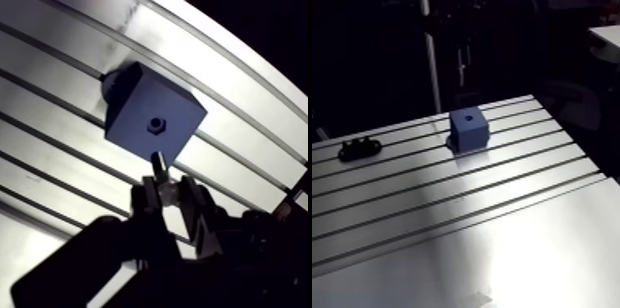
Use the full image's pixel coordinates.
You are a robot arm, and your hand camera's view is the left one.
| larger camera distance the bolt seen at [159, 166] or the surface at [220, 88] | The surface at [220, 88] |
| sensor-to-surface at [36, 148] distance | 37.3 centimeters |
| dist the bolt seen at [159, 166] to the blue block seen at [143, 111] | 10.7 centimeters |
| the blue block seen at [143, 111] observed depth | 29.6 centimeters |
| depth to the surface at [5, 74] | 33.2 centimeters |
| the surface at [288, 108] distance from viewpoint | 38.8 centimeters |
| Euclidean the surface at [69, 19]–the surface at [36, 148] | 16.2 centimeters |
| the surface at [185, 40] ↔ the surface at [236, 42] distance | 6.2 centimeters |
